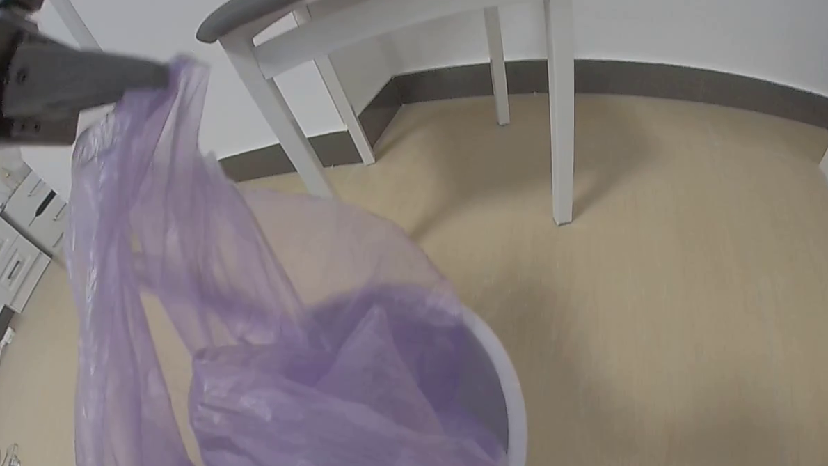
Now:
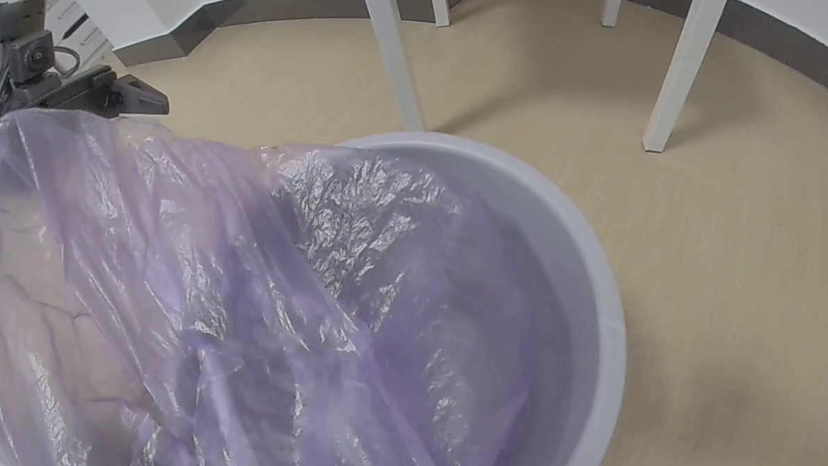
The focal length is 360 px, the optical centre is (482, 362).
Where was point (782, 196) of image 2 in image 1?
[687, 218]
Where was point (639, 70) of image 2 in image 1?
[538, 154]
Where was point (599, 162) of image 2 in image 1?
[522, 247]
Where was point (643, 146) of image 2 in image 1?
[555, 221]
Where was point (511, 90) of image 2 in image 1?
[438, 206]
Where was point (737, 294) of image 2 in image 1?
[667, 318]
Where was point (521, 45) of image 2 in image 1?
[437, 164]
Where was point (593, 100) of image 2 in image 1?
[506, 195]
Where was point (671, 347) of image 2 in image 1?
[621, 382]
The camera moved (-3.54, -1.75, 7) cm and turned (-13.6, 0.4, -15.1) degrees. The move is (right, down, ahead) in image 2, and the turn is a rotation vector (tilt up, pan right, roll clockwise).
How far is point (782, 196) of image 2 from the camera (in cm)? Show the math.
Same point in image 1: (687, 218)
Lens distortion: too large to triangulate
Estimated depth ≈ 41.5 cm
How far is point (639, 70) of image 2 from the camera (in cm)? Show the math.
Same point in image 1: (538, 154)
Lens distortion: too large to triangulate
Estimated depth ≈ 48.9 cm
